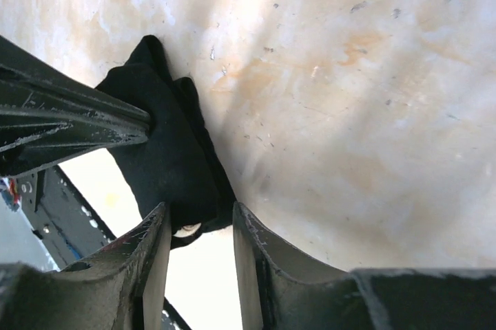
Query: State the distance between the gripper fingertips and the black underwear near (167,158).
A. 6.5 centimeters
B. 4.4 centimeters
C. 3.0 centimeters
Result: C. 3.0 centimeters
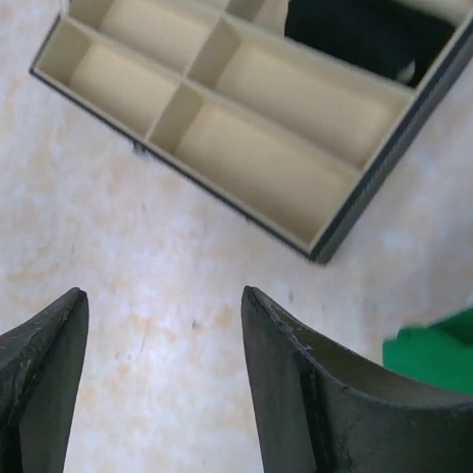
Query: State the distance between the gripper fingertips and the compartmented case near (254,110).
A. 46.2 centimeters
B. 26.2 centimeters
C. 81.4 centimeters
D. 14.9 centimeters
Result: B. 26.2 centimeters
